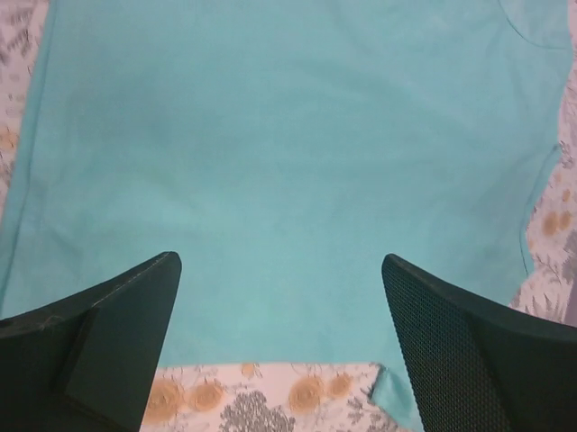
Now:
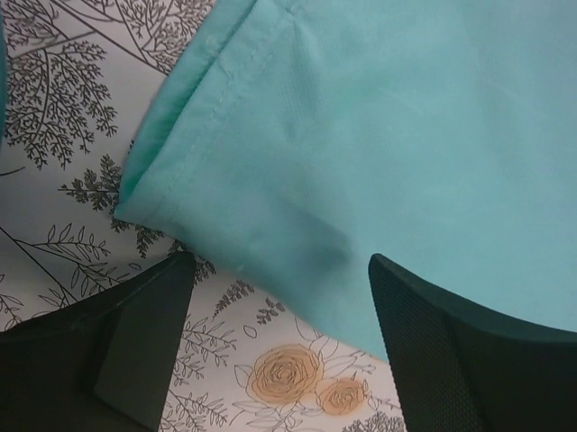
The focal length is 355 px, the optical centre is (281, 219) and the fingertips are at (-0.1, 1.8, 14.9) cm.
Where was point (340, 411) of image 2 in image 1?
[211, 405]
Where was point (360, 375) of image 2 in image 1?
[209, 378]
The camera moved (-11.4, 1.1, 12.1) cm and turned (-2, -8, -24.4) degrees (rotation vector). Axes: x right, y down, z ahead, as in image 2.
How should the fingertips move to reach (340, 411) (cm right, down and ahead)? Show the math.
Same point in image 1: (211, 405)
Lens distortion: small
Corrected for the turn = (211, 405) rotated by (2, 8, 24.4) degrees = (196, 351)
Shift in x = 196 - 340 = -144 px
Pixels from centre = 196 - 281 = -85 px
Depth = (focal length * move right - pixels from centre * move ahead) / shift = (355 * (-11.4) - (-85) * 12.1) / (-144) = (-4047 - (-1028.5)) / (-144) = -3018.5 / (-144) = 21.0 cm
Right of the camera = (x - centre x) * depth / focal length = (340 - 281) * 21.0 / 355 = 3.5 cm
Down from the camera = (y - centre y) * depth / focal length = (411 - 219) * 21.0 / 355 = 11.4 cm
From the fingertips = (right, down, depth) - fingertips = (3.5, 11.4, 21.0) - (-0.1, 1.8, 14.9) = (3.6, 9.6, 6.1) cm
Would the fingertips close on that exact spot? no
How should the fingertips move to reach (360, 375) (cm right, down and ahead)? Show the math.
Same point in image 1: (209, 378)
Lens distortion: small
Corrected for the turn = (209, 378) rotated by (2, 8, 24.4) degrees = (205, 328)
Shift in x = 205 - 360 = -155 px
Pixels from centre = 205 - 281 = -76 px
Depth = (focal length * move right - pixels from centre * move ahead) / shift = (355 * (-11.4) - (-76) * 12.1) / (-155) = (-4047 - (-919.6)) / (-155) = -3127.4 / (-155) = 20.2 cm
Right of the camera = (x - centre x) * depth / focal length = (360 - 281) * 20.2 / 355 = 4.5 cm
Down from the camera = (y - centre y) * depth / focal length = (375 - 219) * 20.2 / 355 = 8.9 cm
From the fingertips = (right, down, depth) - fingertips = (4.5, 8.9, 20.2) - (-0.1, 1.8, 14.9) = (4.6, 7.1, 5.3) cm
Would the fingertips close on that exact spot? no
